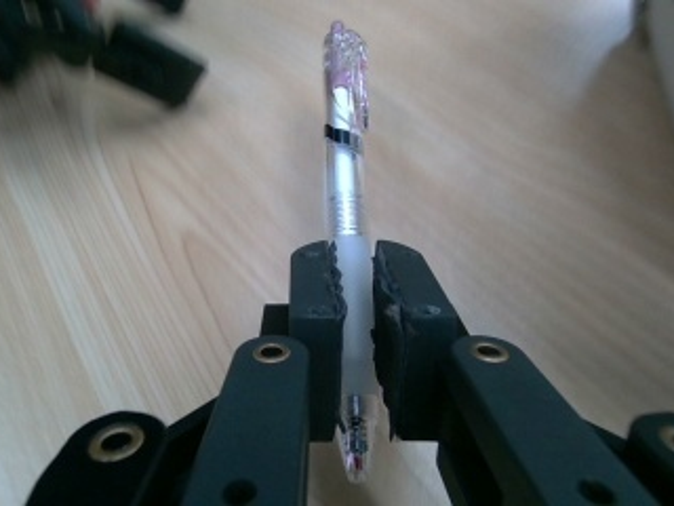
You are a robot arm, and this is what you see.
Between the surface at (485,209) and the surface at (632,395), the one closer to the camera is the surface at (632,395).
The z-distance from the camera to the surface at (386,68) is 8.3 inches.
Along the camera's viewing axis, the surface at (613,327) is 5.2 inches out.
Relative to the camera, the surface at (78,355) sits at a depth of 5.2 inches.
